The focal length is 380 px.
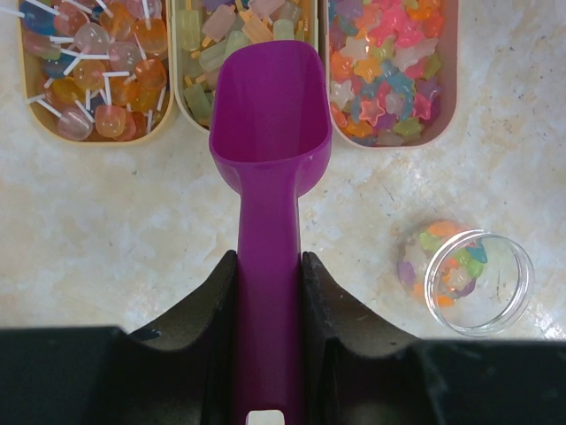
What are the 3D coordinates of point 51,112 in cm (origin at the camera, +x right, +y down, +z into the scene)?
(-16.4, -7.1, 26.4)

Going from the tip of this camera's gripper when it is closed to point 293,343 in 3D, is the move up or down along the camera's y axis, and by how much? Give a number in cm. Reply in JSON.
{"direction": "down", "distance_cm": 1.8}

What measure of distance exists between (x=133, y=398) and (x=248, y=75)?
20.8 centimetres

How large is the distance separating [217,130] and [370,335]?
5.55 inches

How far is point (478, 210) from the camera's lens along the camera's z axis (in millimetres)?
348

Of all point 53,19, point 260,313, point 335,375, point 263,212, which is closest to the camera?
point 335,375

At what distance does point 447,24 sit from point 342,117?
0.344 ft

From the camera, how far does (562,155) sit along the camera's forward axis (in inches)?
13.73

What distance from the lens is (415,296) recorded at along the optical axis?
13.63 inches

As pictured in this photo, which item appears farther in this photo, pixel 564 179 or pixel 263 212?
pixel 564 179

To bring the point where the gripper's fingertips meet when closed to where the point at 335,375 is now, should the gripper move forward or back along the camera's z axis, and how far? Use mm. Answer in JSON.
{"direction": "back", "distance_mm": 83}

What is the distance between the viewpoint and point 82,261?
31.6 centimetres

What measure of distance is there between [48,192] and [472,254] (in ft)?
1.19

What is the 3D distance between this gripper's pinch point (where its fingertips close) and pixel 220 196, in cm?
18.2

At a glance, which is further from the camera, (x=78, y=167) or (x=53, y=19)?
(x=78, y=167)

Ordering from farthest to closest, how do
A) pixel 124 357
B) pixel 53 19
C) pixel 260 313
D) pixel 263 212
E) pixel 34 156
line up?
pixel 34 156, pixel 53 19, pixel 263 212, pixel 260 313, pixel 124 357

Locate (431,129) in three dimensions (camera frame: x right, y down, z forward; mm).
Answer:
(117, -66, 306)

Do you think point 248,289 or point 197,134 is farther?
point 197,134

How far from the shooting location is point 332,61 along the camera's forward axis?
0.29m

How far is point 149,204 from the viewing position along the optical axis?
1.035 feet

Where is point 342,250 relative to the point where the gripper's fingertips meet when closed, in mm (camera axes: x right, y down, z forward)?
(57, 14, 191)

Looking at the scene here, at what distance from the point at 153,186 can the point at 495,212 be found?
0.30 meters

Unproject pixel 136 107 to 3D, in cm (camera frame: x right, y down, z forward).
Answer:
(-10.9, -7.8, 28.0)

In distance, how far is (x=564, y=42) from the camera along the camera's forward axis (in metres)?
0.33

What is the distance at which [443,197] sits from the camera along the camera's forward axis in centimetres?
34.2

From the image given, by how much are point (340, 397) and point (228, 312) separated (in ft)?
0.14

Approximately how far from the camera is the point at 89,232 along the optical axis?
314mm
